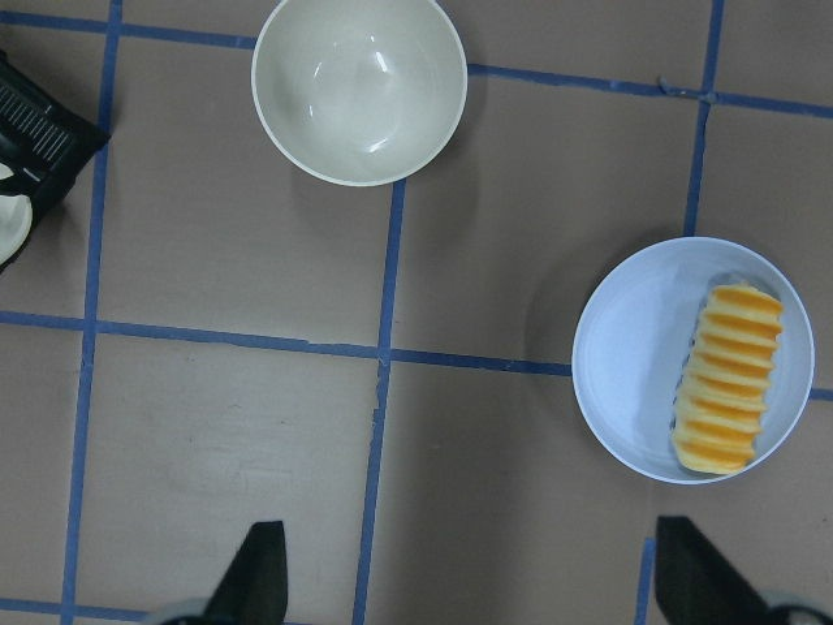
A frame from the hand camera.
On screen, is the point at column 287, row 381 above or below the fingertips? Above.
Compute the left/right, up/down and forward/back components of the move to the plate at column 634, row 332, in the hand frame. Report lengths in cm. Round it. 16 centimetres to the right; 0 centimetres up; 35 centimetres forward.
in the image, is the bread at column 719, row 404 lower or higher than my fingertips Higher.
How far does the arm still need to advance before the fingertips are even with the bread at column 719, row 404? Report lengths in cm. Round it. 30 centimetres.
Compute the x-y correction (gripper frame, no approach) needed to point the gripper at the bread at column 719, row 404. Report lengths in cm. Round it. 22 centimetres to the right; 5 centimetres down.
